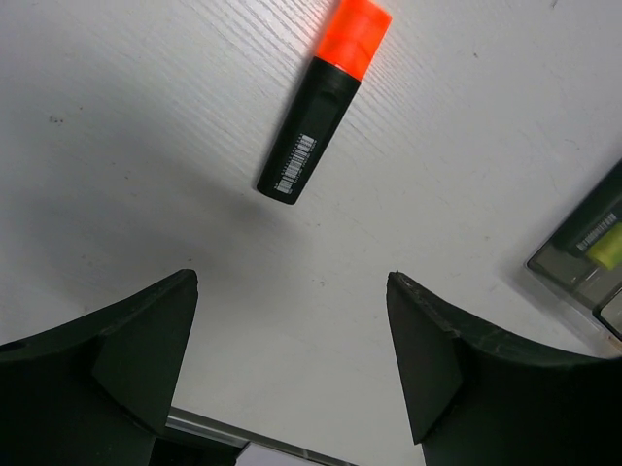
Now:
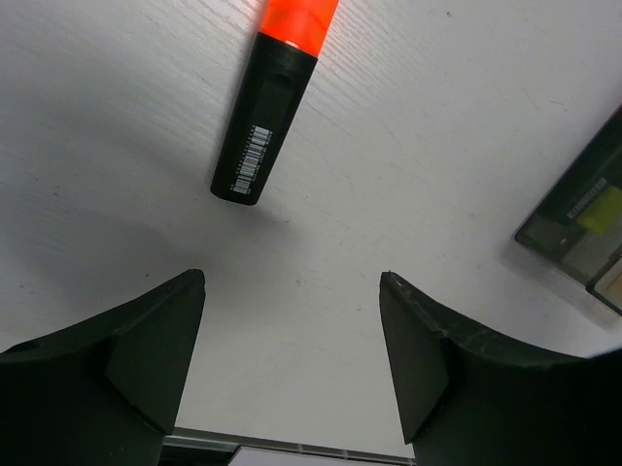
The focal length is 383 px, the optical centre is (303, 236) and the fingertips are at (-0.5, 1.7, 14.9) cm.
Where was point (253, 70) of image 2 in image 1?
[306, 87]
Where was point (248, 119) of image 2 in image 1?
[297, 128]
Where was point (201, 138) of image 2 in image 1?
[254, 141]
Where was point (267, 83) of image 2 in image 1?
[317, 99]
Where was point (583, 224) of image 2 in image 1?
[593, 258]
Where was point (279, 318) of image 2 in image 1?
[299, 317]
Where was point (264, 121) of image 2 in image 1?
[311, 131]
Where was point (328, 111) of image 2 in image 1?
[364, 129]
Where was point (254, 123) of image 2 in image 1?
[302, 131]
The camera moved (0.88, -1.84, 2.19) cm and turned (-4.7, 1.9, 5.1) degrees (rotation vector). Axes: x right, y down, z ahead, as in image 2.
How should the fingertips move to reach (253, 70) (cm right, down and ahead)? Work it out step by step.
In image 1: (306, 87)
Lens distortion: small
Without the rotation = (306, 87) rotated by (4.7, -1.9, -5.1) degrees = (278, 50)
Parallax in x = 278 − 253 = 25 px
Pixels from centre = 278 − 303 = -25 px
Depth = (focal length × move right − pixels from centre × move ahead) ÷ parallax = (383 × 0.88 − (-25) × 2.19) ÷ 25 = (337.04 − (-54.75)) ÷ 25 = 391.79 ÷ 25 = 15.7 cm
Right of the camera = (x − centre x) × depth ÷ focal length = (253 − 303) × 15.7 ÷ 383 = -2.0 cm
Down from the camera = (y − centre y) × depth ÷ focal length = (70 − 236) × 15.7 ÷ 383 = -6.8 cm
From the fingertips = (right, down, depth) − fingertips = (-2.0, -6.8, 15.7) − (-0.5, 1.7, 14.9) = (-1.5, -8.5, 0.8) cm
Between the fingers? no
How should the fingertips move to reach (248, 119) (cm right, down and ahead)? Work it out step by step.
In image 1: (297, 128)
Lens distortion: small
Without the rotation = (297, 128) rotated by (4.7, -1.9, -5.1) degrees = (273, 95)
Parallax in x = 273 − 248 = 25 px
Pixels from centre = 273 − 303 = -30 px
Depth = (focal length × move right − pixels from centre × move ahead) ÷ parallax = (383 × 0.88 − (-30) × 2.19) ÷ 25 = (337.04 − (-65.7)) ÷ 25 = 402.74 ÷ 25 = 16.1 cm
Right of the camera = (x − centre x) × depth ÷ focal length = (248 − 303) × 16.1 ÷ 383 = -2.3 cm
Down from the camera = (y − centre y) × depth ÷ focal length = (119 − 236) × 16.1 ÷ 383 = -4.9 cm
From the fingertips = (right, down, depth) − fingertips = (-2.3, -4.9, 16.1) − (-0.5, 1.7, 14.9) = (-1.8, -6.6, 1.2) cm
Between the fingers? no
